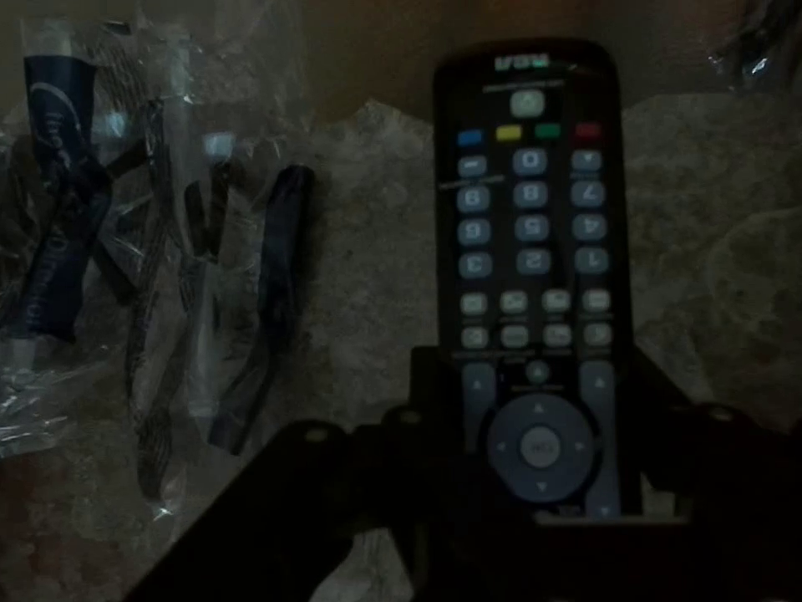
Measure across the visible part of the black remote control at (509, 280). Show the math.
Physical size ≈ 4.6 cm
Edges: (438, 282), (628, 277)
Apparent size = √((628 - 438)² + (282 - 277)²) = 190 px
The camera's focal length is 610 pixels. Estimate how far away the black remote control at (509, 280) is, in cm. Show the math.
Distance from the camera = focal length × physical size / apparent size = 610 × 4.6 / 190 = 14.8 cm
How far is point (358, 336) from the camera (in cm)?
25.5
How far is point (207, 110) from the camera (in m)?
0.23
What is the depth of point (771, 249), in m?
0.22
